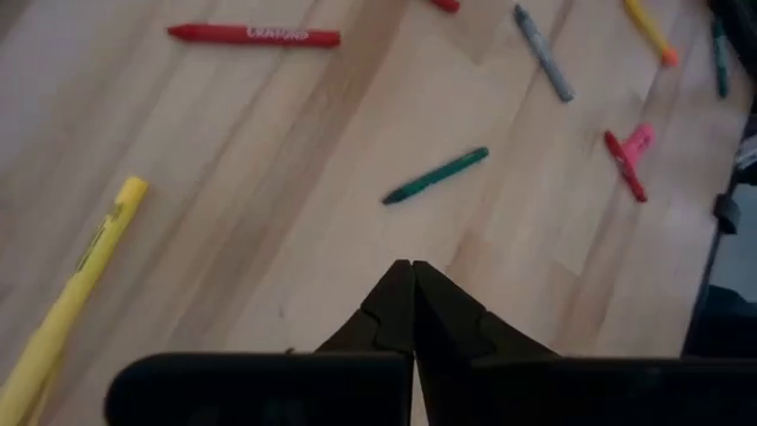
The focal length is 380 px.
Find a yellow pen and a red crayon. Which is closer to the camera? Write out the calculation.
Yellow pen: at (25, 386), depth ≈ 15.4 cm
Red crayon: at (238, 34), depth ≈ 19.3 cm
Depths: 15.4 < 19.3
Closer to the camera: yellow pen
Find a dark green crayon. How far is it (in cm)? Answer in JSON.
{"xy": [458, 165], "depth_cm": 26.1}
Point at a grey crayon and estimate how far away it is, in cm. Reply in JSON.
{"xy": [539, 46], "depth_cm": 29.6}
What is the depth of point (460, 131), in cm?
26.6
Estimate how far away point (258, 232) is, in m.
0.204
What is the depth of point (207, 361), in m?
0.035
